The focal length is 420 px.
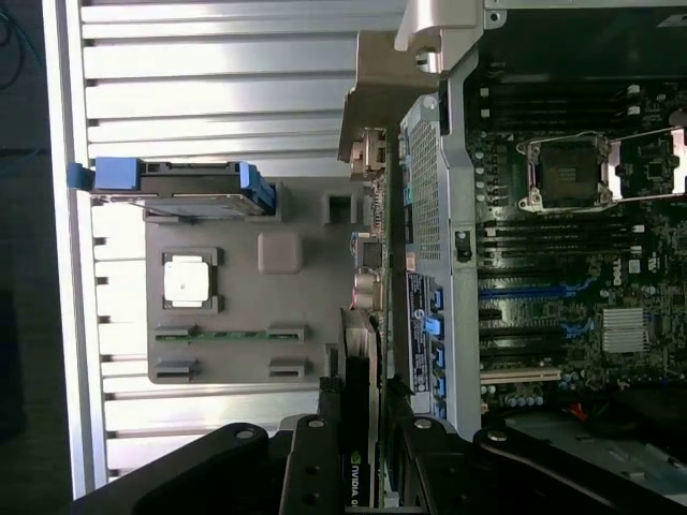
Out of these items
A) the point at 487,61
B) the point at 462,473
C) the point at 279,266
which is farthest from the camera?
the point at 487,61

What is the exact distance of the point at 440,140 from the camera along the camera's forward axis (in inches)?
11.11

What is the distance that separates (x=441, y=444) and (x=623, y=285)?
0.419m

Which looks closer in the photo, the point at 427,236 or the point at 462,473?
the point at 462,473

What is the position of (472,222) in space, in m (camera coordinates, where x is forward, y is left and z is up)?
(0.268, -0.083, 0.025)

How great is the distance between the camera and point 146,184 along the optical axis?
0.276 meters

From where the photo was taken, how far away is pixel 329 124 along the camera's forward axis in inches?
17.03

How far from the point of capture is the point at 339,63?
0.430m

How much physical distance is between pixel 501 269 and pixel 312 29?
309 mm

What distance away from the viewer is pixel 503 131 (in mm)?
415

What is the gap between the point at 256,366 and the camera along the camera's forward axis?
430 mm

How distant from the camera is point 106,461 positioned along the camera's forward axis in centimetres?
43.8

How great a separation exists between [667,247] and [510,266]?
0.539ft

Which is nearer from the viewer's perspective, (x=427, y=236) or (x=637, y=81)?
(x=427, y=236)

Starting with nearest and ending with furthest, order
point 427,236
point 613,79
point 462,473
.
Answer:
point 462,473 → point 427,236 → point 613,79

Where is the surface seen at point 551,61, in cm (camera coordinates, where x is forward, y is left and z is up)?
(37.4, -18.6, 17.9)

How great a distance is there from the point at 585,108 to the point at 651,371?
276 millimetres

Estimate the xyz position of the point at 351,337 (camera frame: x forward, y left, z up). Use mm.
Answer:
(147, -3, -26)

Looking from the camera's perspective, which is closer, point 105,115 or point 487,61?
point 487,61

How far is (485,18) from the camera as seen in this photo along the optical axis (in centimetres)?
26.7

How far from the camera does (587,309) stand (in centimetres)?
42.4

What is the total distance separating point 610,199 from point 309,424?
1.388ft

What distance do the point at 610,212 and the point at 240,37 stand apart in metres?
0.414
